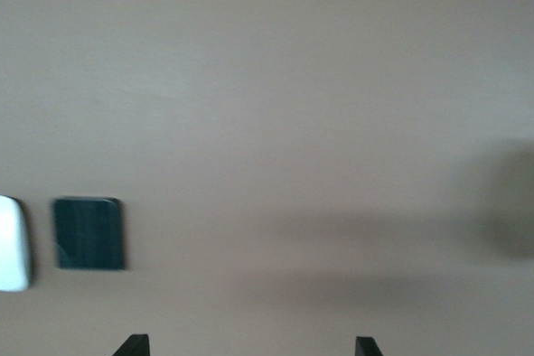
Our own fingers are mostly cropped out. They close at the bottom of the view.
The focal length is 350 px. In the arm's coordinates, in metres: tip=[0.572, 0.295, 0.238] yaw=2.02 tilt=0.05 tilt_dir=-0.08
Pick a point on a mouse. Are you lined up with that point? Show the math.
Mouse: at (5, 242)
Going straight down, the gripper lands at: (272, 236)
Gap right in the picture ≈ -0.298 m
Gap up in the picture ≈ 0.001 m
Picture right, in the arm's axes = (cos(yaw), sin(yaw)) = (cos(2.02), sin(2.02)) = (-0.434, 0.901)
Picture up, in the arm's axes = (-sin(yaw), cos(yaw)) = (-0.901, -0.434)
Move = gap right × picture right + gap up × picture up = -0.298 × (-0.434, 0.901) + 0.001 × (-0.901, -0.434) = (0.128, -0.269) m
New position = tip + move = (0.572, 0.295) + (0.128, -0.269) = (0.700, 0.026) m
Distance to move = √(0.128² + (-0.269)²) = 0.298 m
Lined up (within 0.02 m)? 0.298 ≥ 0.02, so no
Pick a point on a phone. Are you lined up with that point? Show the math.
Phone: at (88, 233)
Going straight down, the gripper lands at: (272, 236)
Gap right in the picture ≈ -0.207 m
Gap up in the picture ≈ 0.009 m
Picture right, in the arm's axes = (cos(yaw), sin(yaw)) = (cos(2.02), sin(2.02)) = (-0.434, 0.901)
Picture up, in the arm's axes = (-sin(yaw), cos(yaw)) = (-0.901, -0.434)
Move = gap right × picture right + gap up × picture up = -0.207 × (-0.434, 0.901) + 0.009 × (-0.901, -0.434) = (0.082, -0.190) m
New position = tip + move = (0.572, 0.295) + (0.082, -0.190) = (0.654, 0.105) m
Distance to move = √(0.082² + (-0.190)²) = 0.207 m
Lined up (within 0.02 m)? 0.207 ≥ 0.02, so no
